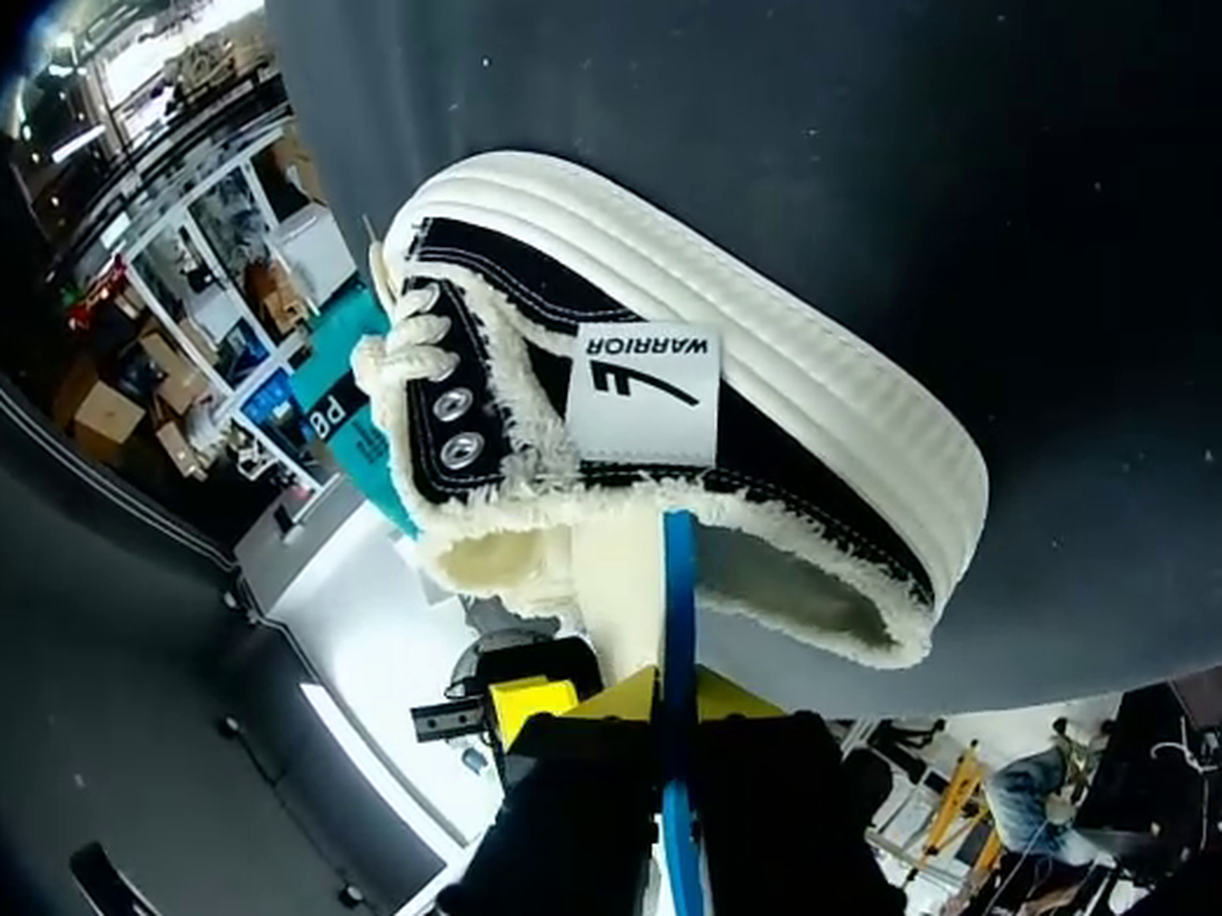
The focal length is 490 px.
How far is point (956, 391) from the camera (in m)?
0.104
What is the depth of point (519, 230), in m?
0.127
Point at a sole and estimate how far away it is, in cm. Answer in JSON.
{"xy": [837, 396], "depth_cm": 9.6}
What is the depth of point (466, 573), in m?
0.123
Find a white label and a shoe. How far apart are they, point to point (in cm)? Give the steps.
White label: at (646, 379), depth ≈ 10.3 cm
Shoe: at (837, 503), depth ≈ 9.6 cm
Difference in the image plane ≈ 4.7 cm
Depth difference = 10.3 - 9.6 = 0.7 cm
Distance = √(difference in the image plane² + depth difference²) = √(4.7² + 0.7²) = 4.8 cm
